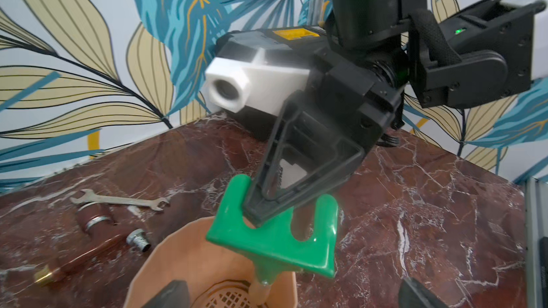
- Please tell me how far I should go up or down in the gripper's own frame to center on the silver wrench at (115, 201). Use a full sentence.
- The gripper's vertical error to the silver wrench at (115, 201), expressed in its own frame, is 13.1 centimetres down.
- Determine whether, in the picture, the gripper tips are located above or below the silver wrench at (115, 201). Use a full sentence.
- The gripper tips appear below the silver wrench at (115, 201) in the picture.
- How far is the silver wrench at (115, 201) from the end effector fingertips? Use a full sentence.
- Measured at the fingertips, my distance to the silver wrench at (115, 201) is 39.8 centimetres.
